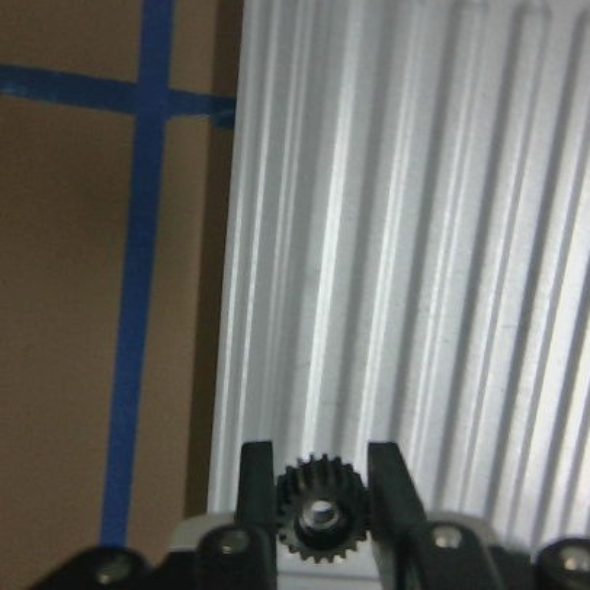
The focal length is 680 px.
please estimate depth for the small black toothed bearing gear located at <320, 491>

5.4 in

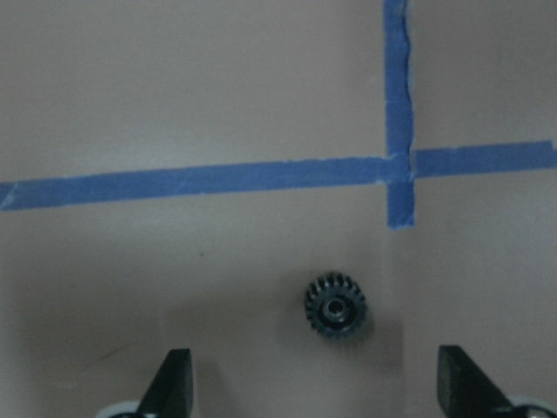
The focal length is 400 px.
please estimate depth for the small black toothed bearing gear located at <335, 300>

5.7 in

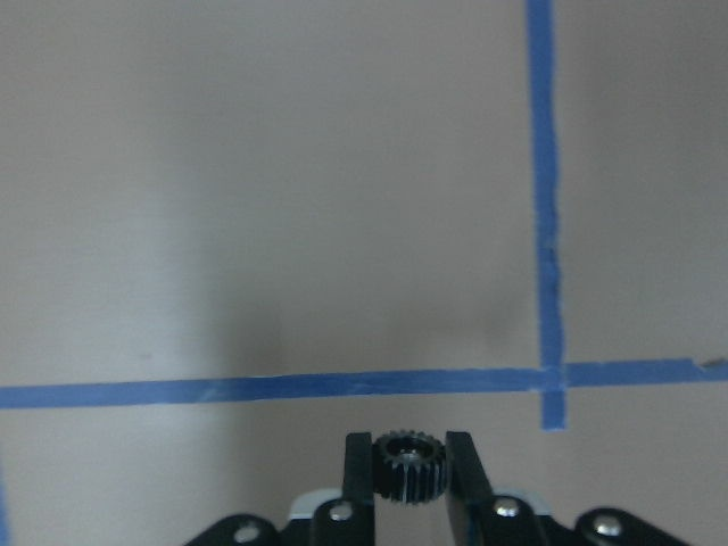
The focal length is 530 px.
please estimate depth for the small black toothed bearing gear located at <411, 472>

5.3 in

